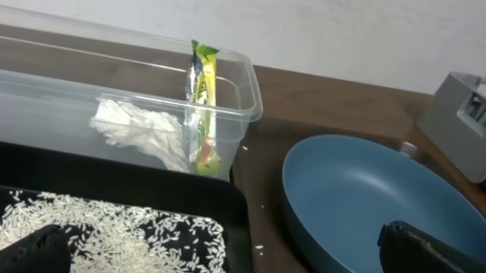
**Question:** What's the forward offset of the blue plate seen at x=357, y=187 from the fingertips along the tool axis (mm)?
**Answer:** 239 mm from the fingertips.

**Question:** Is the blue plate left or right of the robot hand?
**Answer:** Pretty sure it's right.

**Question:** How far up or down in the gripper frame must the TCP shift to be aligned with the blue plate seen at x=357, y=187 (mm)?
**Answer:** Move the gripper 162 mm down.

